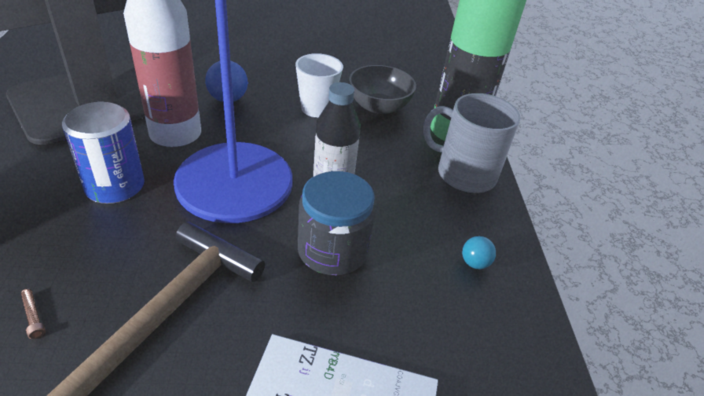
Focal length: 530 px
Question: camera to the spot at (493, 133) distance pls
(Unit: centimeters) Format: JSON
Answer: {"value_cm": 68}

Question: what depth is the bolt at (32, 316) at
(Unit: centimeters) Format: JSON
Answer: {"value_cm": 53}

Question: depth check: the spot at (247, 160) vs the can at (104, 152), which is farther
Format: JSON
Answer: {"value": "spot at (247, 160)"}

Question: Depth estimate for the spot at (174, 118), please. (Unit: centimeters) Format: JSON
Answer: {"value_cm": 74}

